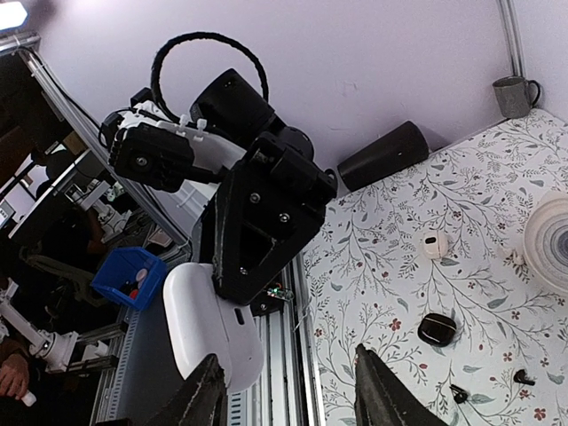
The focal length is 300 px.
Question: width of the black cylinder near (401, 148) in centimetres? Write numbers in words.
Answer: nine centimetres

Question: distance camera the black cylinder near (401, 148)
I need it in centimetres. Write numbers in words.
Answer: sixty-three centimetres

